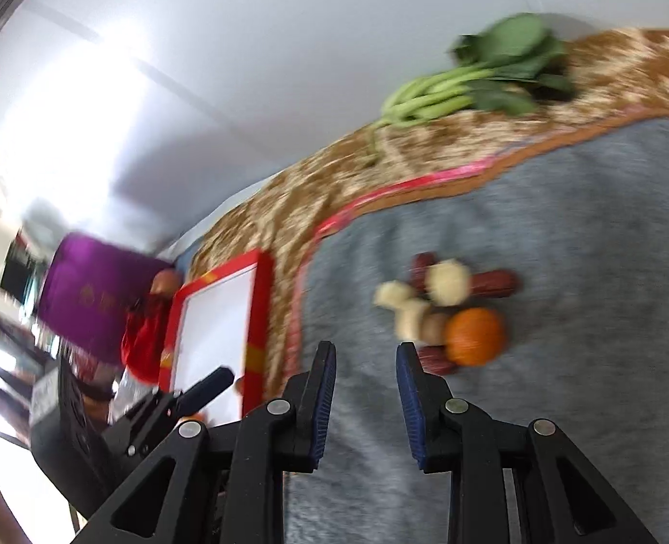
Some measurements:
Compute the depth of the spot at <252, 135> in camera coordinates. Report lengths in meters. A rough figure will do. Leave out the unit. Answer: 0.38
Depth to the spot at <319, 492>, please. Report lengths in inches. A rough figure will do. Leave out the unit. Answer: 8
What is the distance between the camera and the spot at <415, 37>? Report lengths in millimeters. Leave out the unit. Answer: 211
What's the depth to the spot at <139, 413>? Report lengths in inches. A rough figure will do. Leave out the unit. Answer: 7
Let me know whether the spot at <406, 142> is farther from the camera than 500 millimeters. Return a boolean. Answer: false
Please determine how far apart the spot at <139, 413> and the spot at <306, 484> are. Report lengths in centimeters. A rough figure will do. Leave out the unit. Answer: 15
